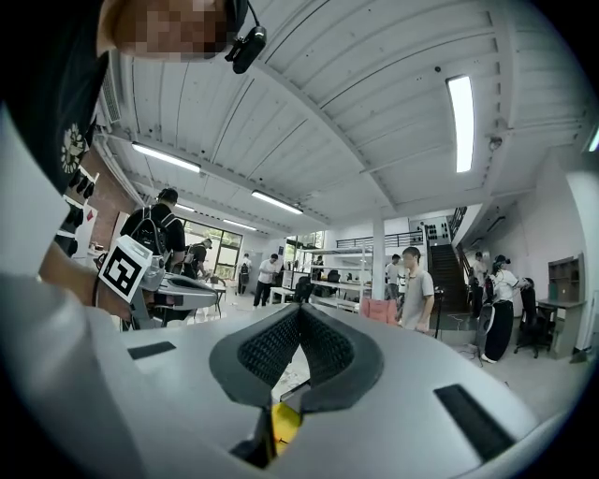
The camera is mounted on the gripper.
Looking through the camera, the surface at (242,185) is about 263 cm away.
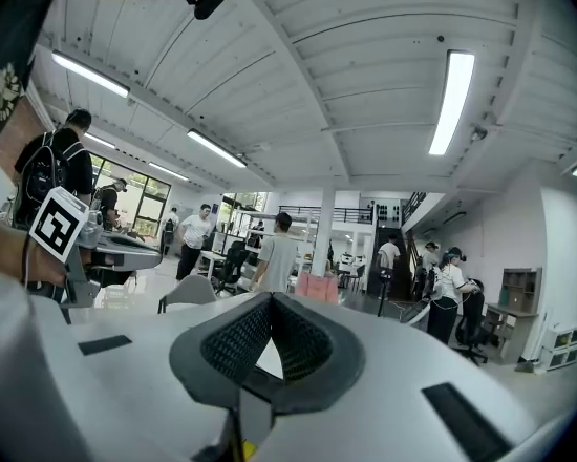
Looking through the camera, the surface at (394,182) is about 272 cm away.
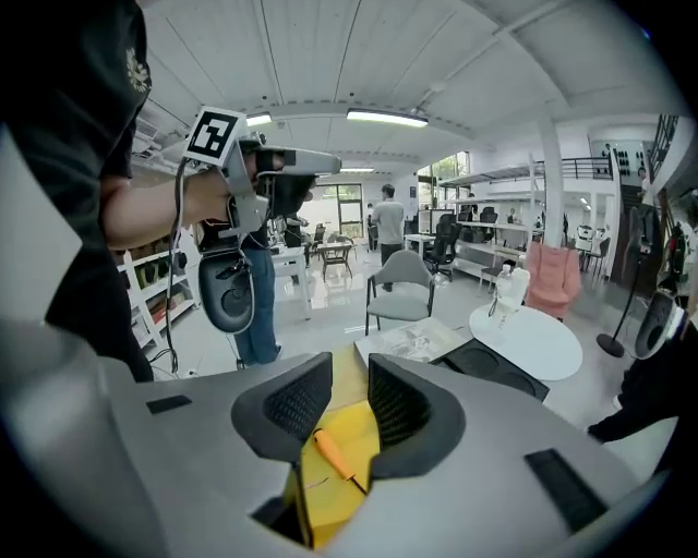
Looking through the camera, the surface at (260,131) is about 223 cm away.
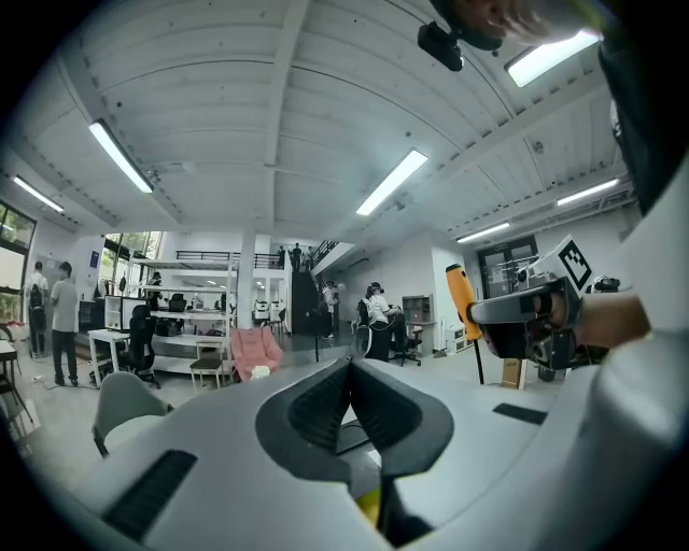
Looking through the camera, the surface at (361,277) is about 515 cm away.
